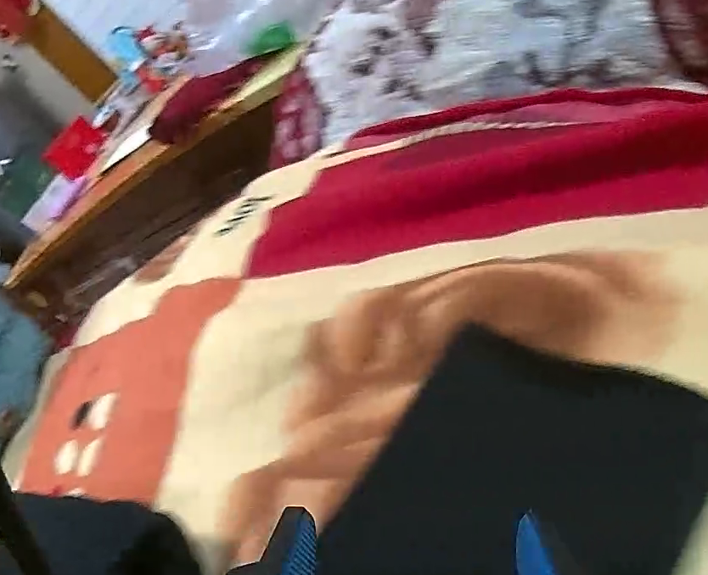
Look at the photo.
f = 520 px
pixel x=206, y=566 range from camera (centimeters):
23
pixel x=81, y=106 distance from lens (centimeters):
260
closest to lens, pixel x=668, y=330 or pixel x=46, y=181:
pixel x=668, y=330
